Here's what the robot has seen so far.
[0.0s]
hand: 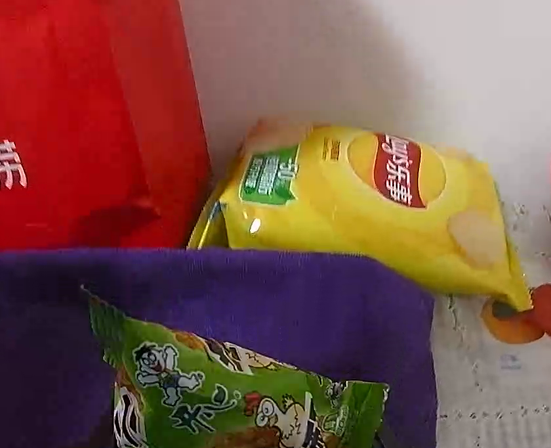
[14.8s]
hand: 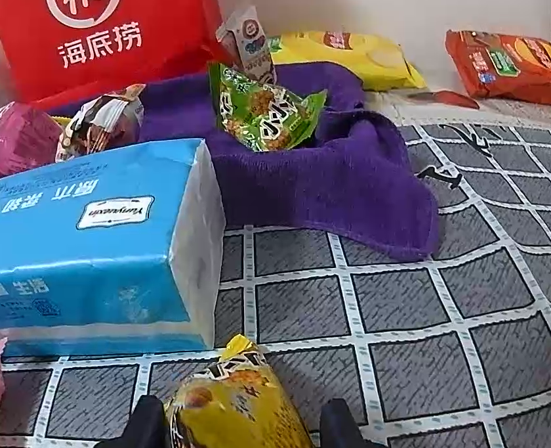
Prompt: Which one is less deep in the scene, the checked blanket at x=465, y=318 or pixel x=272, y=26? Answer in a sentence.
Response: Looking at the checked blanket at x=465, y=318 and pixel x=272, y=26, what sits nearer the lens is the checked blanket at x=465, y=318.

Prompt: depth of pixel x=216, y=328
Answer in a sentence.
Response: From where the picture was taken, pixel x=216, y=328 is about 16.0 cm away.

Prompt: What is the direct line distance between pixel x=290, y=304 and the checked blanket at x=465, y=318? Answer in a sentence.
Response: The Euclidean distance from pixel x=290, y=304 to the checked blanket at x=465, y=318 measures 7.4 cm.

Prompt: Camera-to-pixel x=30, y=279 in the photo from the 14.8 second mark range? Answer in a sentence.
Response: The depth of pixel x=30, y=279 in the photo from the 14.8 second mark is 12.1 cm.

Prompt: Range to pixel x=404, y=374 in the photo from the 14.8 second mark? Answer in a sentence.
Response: Seen from the camera, pixel x=404, y=374 in the photo from the 14.8 second mark lies at a depth of 13.3 cm.

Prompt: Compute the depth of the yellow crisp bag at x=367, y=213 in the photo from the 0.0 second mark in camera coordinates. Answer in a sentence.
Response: The yellow crisp bag at x=367, y=213 in the photo from the 0.0 second mark sits 20.5 cm from the camera.

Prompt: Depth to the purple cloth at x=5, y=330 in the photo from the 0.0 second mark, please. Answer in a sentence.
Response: Seen from the camera, the purple cloth at x=5, y=330 in the photo from the 0.0 second mark lies at a depth of 18.9 cm.

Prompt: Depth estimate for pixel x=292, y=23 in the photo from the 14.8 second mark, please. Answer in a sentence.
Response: Pixel x=292, y=23 in the photo from the 14.8 second mark is at a depth of 45.7 cm.

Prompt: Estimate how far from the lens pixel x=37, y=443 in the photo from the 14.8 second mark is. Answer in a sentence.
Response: Pixel x=37, y=443 in the photo from the 14.8 second mark appears at a camera distance of 11.9 cm.

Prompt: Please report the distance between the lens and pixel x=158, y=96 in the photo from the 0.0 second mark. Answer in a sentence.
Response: From where the picture was taken, pixel x=158, y=96 in the photo from the 0.0 second mark is about 18.6 cm away.

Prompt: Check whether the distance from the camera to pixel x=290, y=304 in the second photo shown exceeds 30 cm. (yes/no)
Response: no

